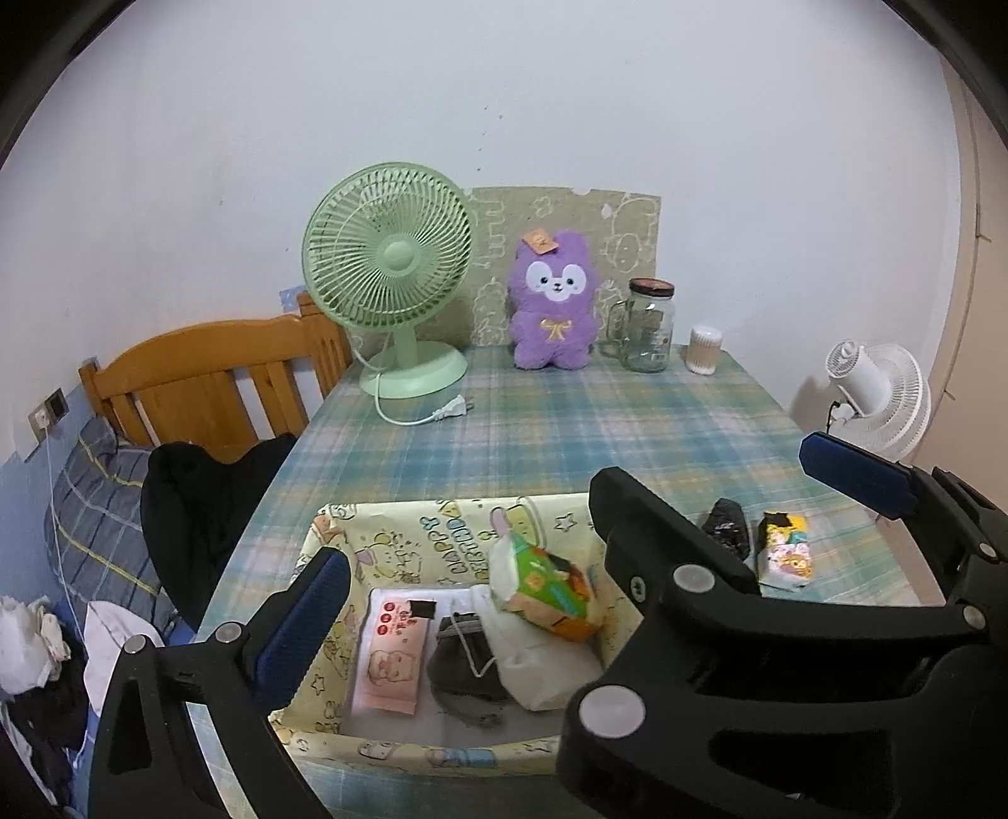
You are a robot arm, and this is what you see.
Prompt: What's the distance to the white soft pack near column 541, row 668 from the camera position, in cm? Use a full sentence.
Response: The white soft pack near column 541, row 668 has a depth from the camera of 18.2 cm.

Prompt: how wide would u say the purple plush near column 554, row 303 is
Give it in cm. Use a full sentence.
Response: The purple plush near column 554, row 303 measures 13.3 cm across.

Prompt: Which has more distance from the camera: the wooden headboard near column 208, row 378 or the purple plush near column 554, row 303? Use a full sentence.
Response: Between the purple plush near column 554, row 303 and the wooden headboard near column 208, row 378, the one lying at greater depth is the wooden headboard.

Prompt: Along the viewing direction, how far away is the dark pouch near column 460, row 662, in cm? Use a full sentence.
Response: The range from the camera to the dark pouch near column 460, row 662 is 21.1 cm.

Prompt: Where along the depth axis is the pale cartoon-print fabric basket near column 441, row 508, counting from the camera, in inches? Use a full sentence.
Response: Seen from the camera, the pale cartoon-print fabric basket near column 441, row 508 lies at a depth of 9.2 in.

